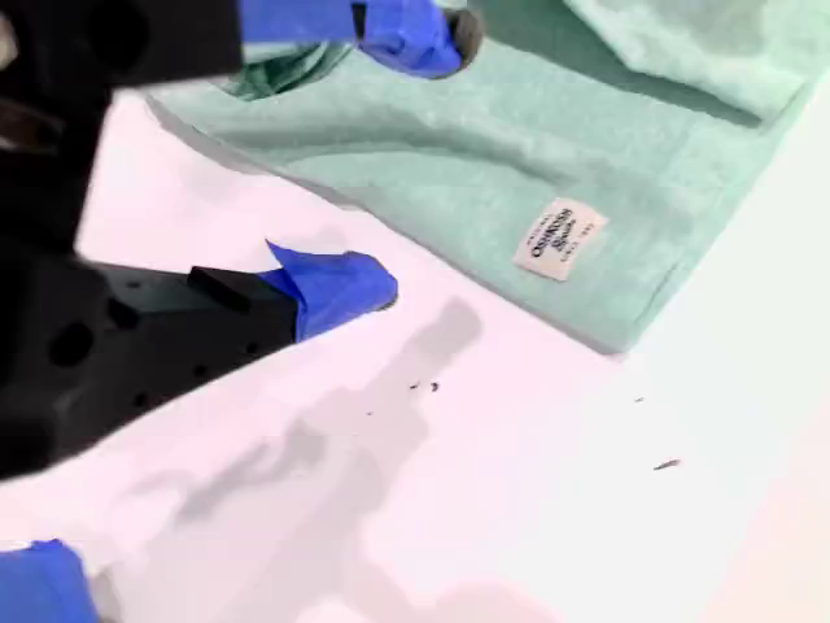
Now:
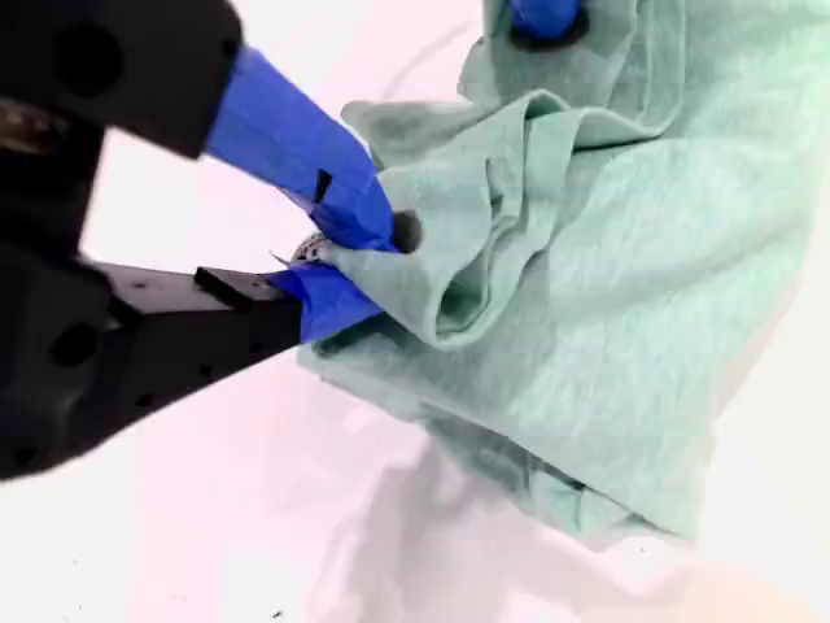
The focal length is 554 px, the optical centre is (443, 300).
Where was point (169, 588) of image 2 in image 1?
out of view
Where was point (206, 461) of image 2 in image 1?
out of view
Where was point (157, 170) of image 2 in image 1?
out of view
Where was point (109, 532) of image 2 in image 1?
out of view
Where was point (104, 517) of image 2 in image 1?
out of view
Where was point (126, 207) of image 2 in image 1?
out of view
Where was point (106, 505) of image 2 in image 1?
out of view
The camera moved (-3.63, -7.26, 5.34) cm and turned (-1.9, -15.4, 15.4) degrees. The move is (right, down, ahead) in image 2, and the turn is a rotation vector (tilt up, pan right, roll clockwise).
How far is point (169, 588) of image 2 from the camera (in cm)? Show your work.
In image 1: out of view, so can't triangulate
Depth by eye ~ 24.7 cm
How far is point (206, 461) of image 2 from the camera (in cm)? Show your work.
In image 1: out of view, so can't triangulate
Depth by eye ~ 24.1 cm
